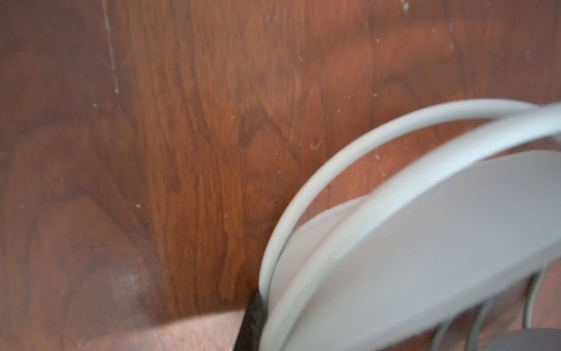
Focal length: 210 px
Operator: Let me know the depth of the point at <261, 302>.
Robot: Approx. 3.3 inches
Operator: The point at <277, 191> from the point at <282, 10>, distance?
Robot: Approx. 2.5 inches
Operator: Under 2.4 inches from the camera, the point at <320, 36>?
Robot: No
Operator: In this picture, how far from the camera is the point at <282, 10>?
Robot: Approx. 3.0 inches
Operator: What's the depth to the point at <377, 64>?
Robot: Approx. 3.6 inches
